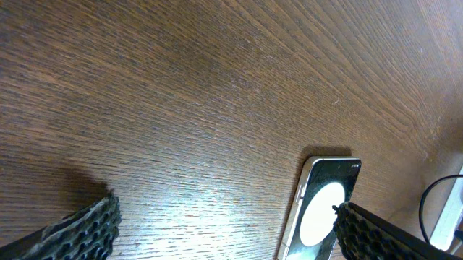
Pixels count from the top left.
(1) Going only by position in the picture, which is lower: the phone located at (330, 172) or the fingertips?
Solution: the fingertips
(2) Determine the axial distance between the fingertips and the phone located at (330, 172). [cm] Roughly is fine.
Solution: 7 centimeters
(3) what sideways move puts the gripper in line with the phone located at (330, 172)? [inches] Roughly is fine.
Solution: right: 3 inches
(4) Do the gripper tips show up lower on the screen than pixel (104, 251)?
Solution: no
